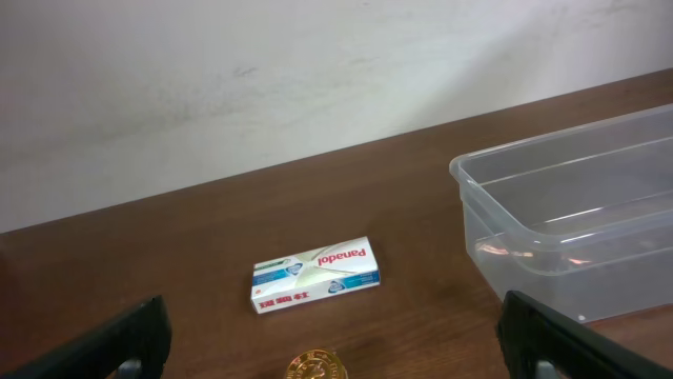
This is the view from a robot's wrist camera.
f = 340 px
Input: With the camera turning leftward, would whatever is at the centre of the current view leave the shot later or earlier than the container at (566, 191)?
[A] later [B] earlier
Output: A
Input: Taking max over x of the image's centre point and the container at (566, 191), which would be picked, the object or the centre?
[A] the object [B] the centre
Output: A
